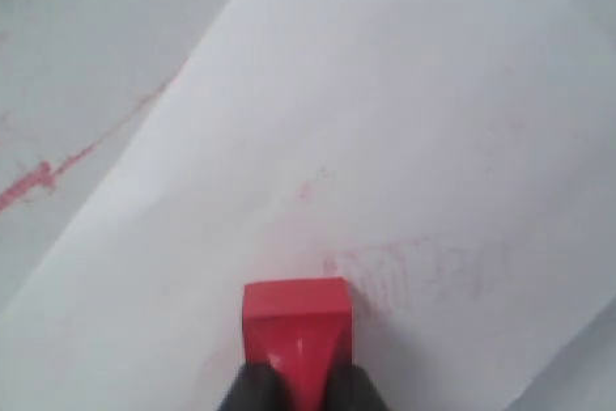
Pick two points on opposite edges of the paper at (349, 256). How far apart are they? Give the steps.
Real size ~ 10.8 cm
Opposite edges: (155, 110), (524, 388)
Size in the image = sqrt((524 - 155)**2 + (388 - 110)**2) = 462 px
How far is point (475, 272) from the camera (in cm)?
14.5
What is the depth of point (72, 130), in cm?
12.5
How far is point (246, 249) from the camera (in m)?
0.137
